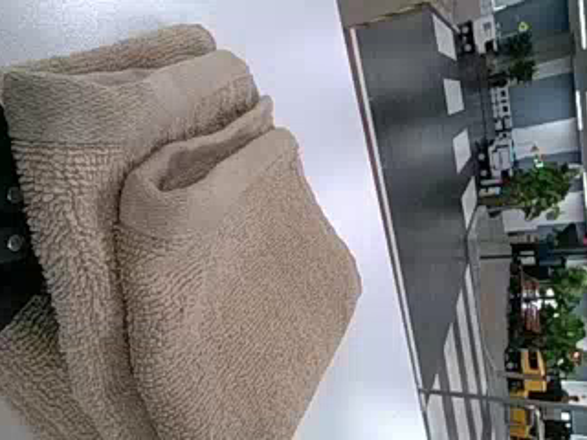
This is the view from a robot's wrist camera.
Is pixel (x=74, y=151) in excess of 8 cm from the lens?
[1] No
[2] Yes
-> [2]
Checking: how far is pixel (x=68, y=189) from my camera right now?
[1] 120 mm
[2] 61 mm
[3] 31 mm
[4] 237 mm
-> [1]
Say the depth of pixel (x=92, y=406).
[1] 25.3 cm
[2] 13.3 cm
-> [2]
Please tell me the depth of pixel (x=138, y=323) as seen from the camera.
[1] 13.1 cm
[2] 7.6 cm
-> [1]
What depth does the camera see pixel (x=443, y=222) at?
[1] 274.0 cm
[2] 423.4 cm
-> [2]
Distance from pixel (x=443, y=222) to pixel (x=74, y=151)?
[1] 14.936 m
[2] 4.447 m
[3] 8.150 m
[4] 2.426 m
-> [2]
